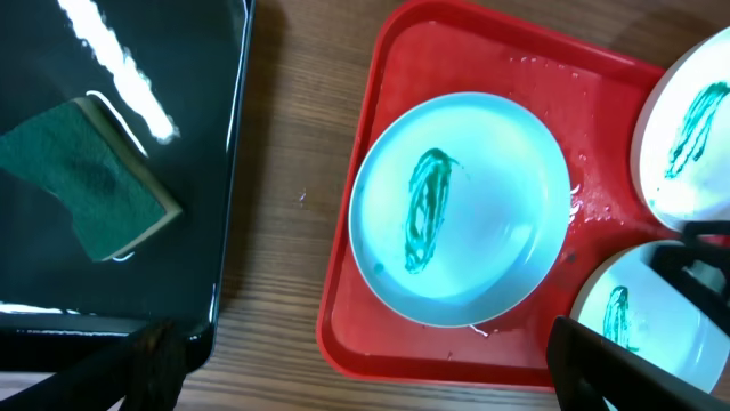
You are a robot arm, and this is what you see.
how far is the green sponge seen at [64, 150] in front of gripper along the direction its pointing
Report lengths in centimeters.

13.6

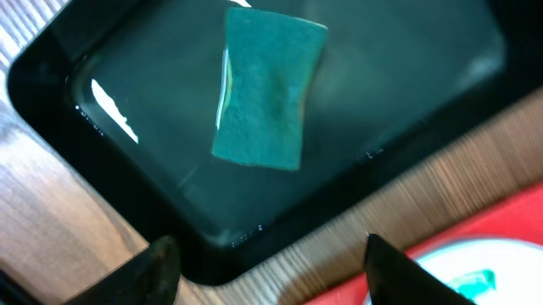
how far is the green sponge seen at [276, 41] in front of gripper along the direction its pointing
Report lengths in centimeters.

9.2

